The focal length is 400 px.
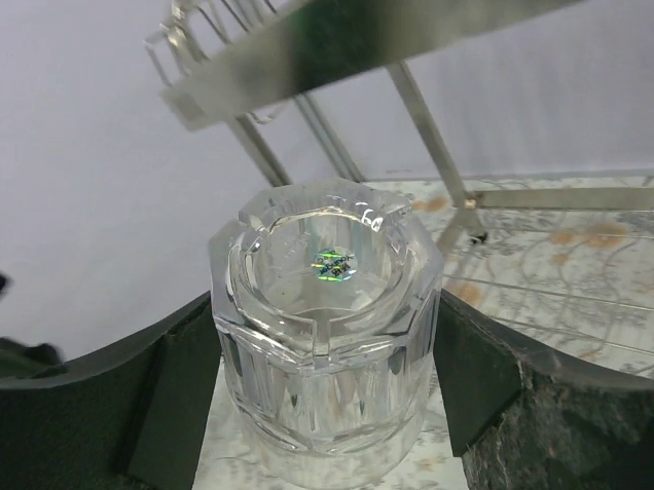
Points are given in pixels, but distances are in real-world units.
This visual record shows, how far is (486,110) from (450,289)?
0.912 ft

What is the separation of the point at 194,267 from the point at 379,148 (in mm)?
417

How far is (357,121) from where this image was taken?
30.51 inches

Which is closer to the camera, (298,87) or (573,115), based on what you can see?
(298,87)

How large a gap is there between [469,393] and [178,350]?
0.075 m

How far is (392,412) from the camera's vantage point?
11.8cm

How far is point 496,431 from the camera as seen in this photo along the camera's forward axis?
87 mm

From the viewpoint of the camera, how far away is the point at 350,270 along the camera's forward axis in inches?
4.58

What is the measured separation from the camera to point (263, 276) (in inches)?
4.56

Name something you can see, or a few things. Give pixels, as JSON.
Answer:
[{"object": "clear glass", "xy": [322, 357]}]

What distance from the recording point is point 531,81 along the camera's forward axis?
0.519 m

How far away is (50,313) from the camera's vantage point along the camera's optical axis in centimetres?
58.1

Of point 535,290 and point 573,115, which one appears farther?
point 573,115

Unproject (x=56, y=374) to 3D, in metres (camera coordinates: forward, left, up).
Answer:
(0.074, 0.051, -0.024)

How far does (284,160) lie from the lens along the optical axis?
2.658ft

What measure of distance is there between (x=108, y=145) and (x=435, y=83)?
50.3 cm

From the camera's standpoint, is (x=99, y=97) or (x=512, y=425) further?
(x=99, y=97)

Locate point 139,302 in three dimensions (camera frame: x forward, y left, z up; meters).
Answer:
(0.656, 0.307, -0.094)
